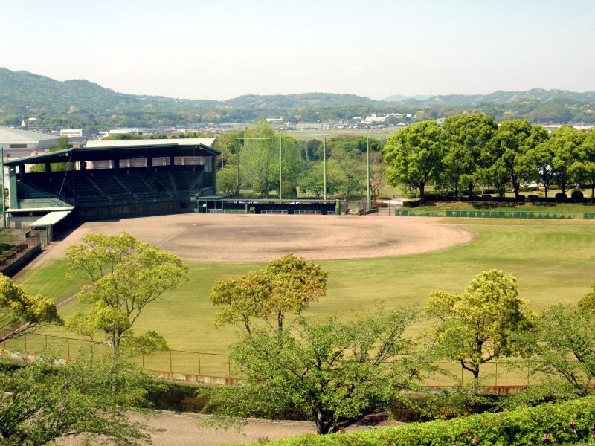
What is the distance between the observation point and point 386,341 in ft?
109

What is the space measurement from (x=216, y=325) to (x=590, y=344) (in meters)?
22.6

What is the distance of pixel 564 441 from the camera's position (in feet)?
93.7

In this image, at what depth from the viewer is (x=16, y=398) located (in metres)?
28.1

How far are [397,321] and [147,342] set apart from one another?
17485mm

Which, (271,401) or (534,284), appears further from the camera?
(534,284)

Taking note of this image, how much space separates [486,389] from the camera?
40.8 meters

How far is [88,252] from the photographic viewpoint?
165 feet

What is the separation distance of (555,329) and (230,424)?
54.2 ft

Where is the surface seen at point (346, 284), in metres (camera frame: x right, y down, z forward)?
(4.70, 5.93, 71.88)

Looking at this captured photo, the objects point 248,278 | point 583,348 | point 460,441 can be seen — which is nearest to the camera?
point 460,441

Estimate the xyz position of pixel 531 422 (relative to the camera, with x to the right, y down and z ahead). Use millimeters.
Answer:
(8987, 7672, 28594)

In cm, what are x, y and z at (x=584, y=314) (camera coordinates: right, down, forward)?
(1590, 504, 4116)

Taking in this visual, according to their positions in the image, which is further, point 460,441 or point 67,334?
point 67,334

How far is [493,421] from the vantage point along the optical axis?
28266mm

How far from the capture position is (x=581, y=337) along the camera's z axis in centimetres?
3425

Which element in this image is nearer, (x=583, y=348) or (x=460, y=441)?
(x=460, y=441)

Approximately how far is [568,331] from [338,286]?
123 ft

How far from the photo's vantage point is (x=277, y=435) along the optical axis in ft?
119

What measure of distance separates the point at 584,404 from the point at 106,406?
1913 centimetres

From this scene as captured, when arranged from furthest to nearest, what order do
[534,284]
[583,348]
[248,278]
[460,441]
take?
[534,284] → [248,278] → [583,348] → [460,441]

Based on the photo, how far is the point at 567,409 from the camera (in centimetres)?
2920

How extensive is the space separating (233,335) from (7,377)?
87.6 ft
